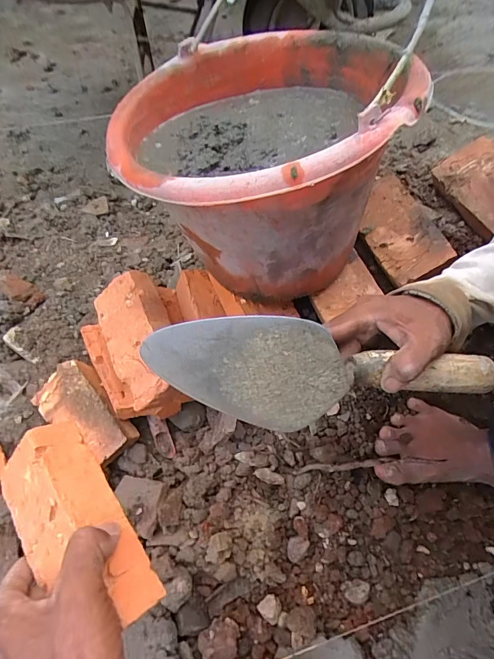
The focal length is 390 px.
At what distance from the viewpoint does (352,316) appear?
33.2cm

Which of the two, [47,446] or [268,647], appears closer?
[47,446]

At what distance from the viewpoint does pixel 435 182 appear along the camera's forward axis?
1.812 feet

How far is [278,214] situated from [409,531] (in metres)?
0.42

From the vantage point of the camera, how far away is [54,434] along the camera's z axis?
30.3cm

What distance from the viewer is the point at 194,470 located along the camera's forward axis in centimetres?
51.3

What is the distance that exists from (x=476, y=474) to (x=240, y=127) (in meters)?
0.48

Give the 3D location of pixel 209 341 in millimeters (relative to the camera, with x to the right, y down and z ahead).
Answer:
(-28, 9, 290)

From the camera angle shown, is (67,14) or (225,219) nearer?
(225,219)

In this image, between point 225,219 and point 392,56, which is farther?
point 392,56

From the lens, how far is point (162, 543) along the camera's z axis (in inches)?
18.99

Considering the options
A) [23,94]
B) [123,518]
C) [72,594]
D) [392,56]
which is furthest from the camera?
[23,94]

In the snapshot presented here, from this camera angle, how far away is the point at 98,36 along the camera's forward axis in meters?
1.27

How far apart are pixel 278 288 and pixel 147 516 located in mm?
324

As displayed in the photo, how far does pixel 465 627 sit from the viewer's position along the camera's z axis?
453 mm

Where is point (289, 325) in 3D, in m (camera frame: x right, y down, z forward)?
(0.031, -0.003, 0.282)

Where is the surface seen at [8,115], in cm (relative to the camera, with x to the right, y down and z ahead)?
(-62.8, -56.2, 102.6)

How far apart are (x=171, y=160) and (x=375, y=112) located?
0.18m

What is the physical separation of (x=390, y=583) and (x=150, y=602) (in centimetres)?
34.0

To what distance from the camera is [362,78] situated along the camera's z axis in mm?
416

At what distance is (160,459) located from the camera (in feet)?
1.74

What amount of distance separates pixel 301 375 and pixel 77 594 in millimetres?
194

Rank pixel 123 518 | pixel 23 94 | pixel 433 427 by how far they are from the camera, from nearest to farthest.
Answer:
pixel 123 518 < pixel 433 427 < pixel 23 94
